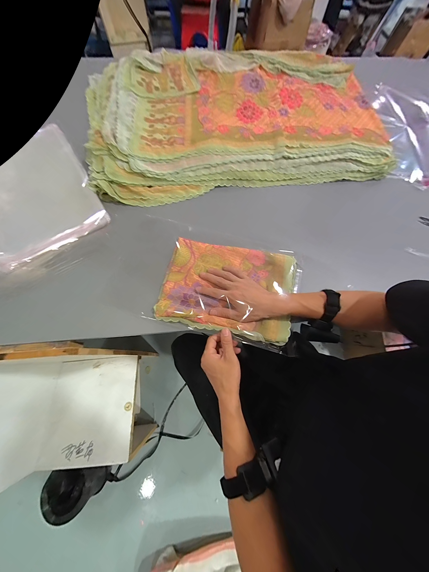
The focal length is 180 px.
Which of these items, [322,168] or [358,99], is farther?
[358,99]

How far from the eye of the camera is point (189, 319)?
398 millimetres

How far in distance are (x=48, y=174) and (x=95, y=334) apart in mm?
512

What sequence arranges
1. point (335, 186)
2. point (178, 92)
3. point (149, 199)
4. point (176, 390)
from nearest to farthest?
1. point (149, 199)
2. point (335, 186)
3. point (178, 92)
4. point (176, 390)

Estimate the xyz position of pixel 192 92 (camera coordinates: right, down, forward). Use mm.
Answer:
(-79, -678, 640)

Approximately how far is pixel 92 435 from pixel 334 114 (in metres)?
1.380

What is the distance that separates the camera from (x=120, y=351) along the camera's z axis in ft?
1.925

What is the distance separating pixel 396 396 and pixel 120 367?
2.659 ft

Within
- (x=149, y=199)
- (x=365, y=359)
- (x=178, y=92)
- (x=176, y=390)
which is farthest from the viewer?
(x=176, y=390)

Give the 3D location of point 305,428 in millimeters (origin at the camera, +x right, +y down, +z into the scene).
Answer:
(181, 282, 362)

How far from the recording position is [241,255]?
1.530 ft

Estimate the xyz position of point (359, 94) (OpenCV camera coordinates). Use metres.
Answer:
(0.544, -0.719, 0.688)

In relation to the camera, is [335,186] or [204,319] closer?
[204,319]

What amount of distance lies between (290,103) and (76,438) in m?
1.387

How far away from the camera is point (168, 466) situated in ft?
2.971

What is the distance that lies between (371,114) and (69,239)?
1.087 metres

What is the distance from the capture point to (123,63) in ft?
2.094

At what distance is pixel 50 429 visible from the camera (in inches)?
24.61

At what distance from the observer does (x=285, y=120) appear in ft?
1.972

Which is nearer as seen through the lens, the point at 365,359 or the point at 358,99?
the point at 365,359

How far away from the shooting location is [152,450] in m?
0.863

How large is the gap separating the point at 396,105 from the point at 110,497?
2204mm

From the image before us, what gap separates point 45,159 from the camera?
22.60 inches
